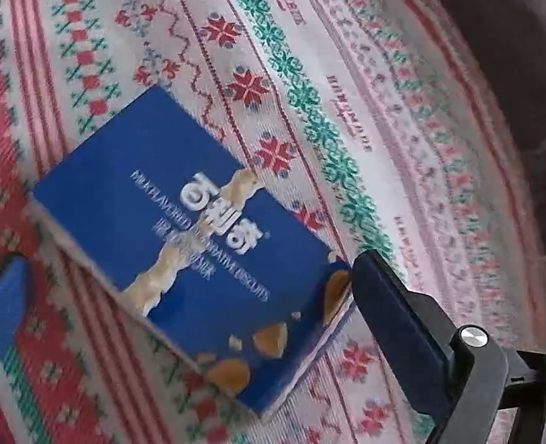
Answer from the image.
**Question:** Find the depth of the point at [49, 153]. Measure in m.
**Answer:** About 0.116 meters from the camera.

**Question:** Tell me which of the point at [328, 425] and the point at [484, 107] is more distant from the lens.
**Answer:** My answer is the point at [484, 107].

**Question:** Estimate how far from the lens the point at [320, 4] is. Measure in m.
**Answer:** Looks like 0.193 meters.

